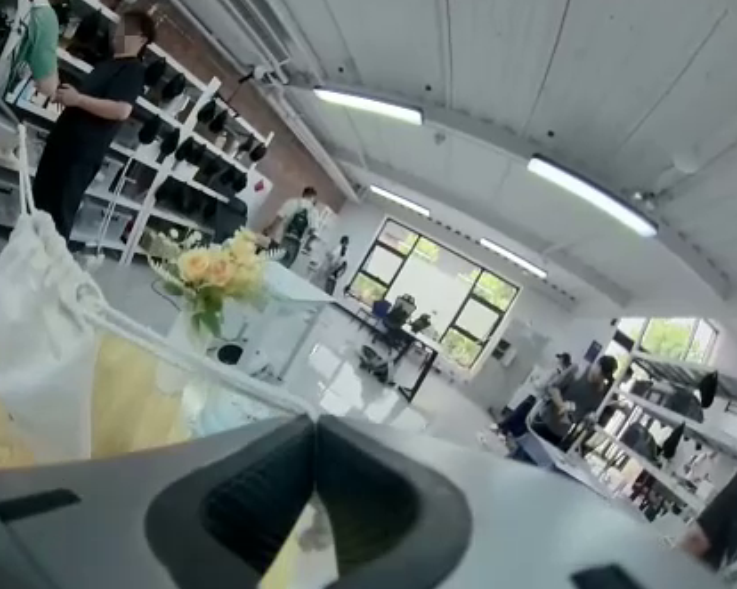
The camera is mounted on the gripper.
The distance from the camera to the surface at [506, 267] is 474.5cm.
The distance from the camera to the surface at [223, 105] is 203.2cm.
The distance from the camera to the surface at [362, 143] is 403.3cm.
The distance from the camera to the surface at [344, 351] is 381.1cm.
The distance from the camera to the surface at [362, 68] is 224.8cm.
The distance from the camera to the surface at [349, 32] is 180.1cm.
